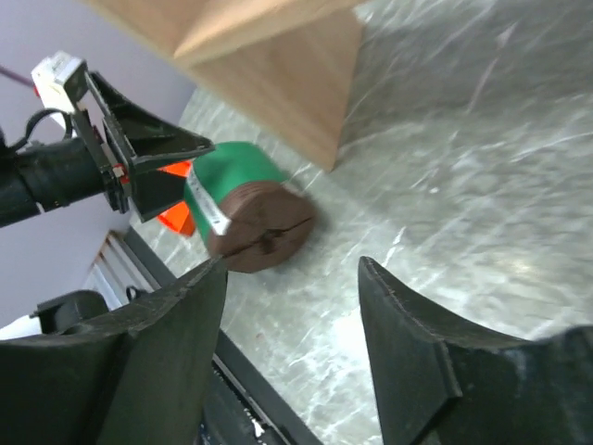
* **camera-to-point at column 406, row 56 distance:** 403 mm
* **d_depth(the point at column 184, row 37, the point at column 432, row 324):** 174 mm
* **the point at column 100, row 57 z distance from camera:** 589 mm
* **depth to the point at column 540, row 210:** 281 mm
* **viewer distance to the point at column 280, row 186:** 351 mm
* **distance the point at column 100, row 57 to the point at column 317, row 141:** 438 mm
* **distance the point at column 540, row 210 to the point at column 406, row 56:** 225 mm
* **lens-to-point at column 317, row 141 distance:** 393 mm
